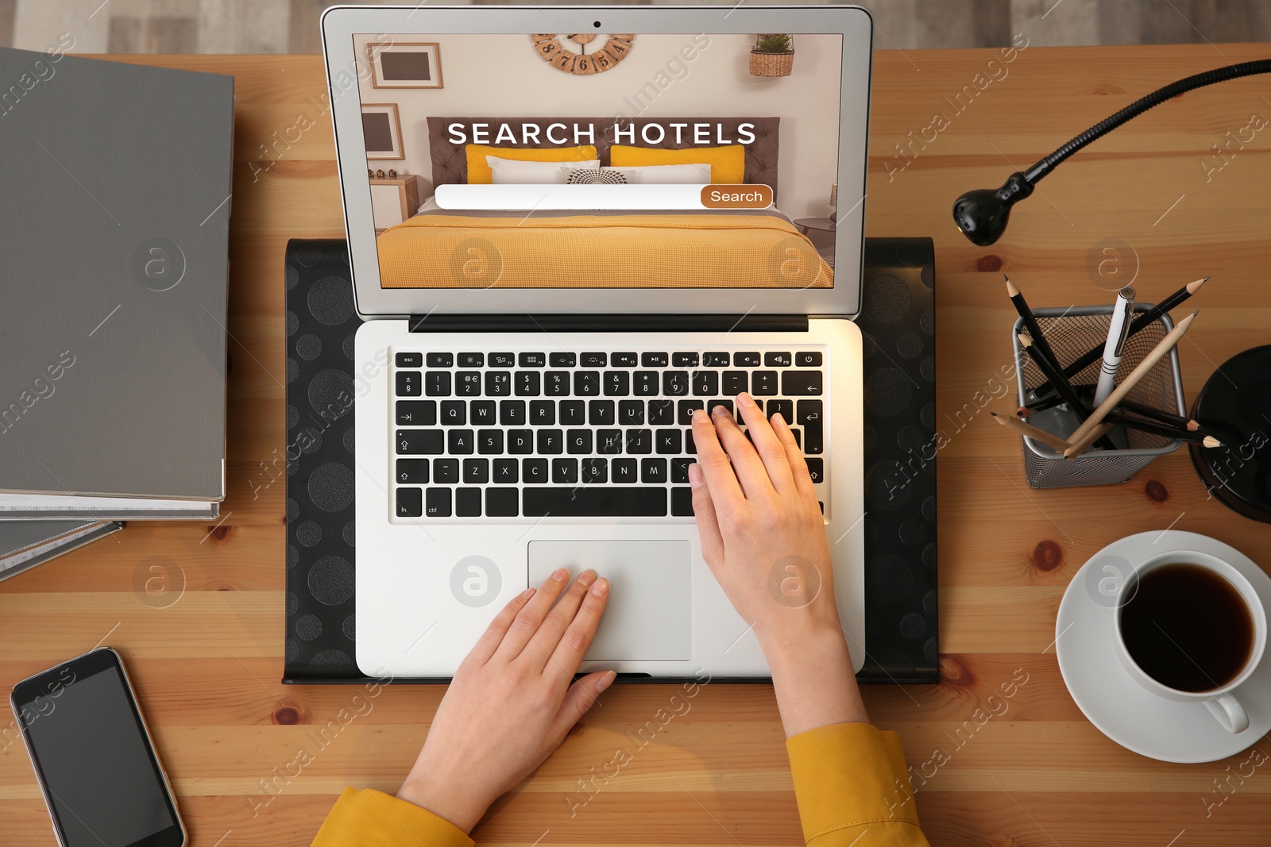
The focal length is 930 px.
What is the real-world size of the laptop keyboard near <577, 428> at its longest? Use a full sentence. -> In real life, the laptop keyboard near <577, 428> is about 27.2 cm long.
Not the length, the width: how wide is the black laptop mat near <882, 442>? Use a full sentence. -> The real-world width of the black laptop mat near <882, 442> is close to 41.9 cm.
Quick check: width of the pencil near <1133, 379>? Use a full sentence. -> A grasp on the pencil near <1133, 379> requires a jaw opening of about 0.6 cm.
How long is the black keyboard key near <594, 502>, measured along its longest visible side? Use a full sentence. -> Taking its longest dimension, the black keyboard key near <594, 502> measures about 8.9 cm.
I want to know how far the black keyboard key near <594, 502> is from the laptop keyboard near <577, 428>. Use a full sentence. -> The segment joining the black keyboard key near <594, 502> and the laptop keyboard near <577, 428> has a length of 4.8 cm.
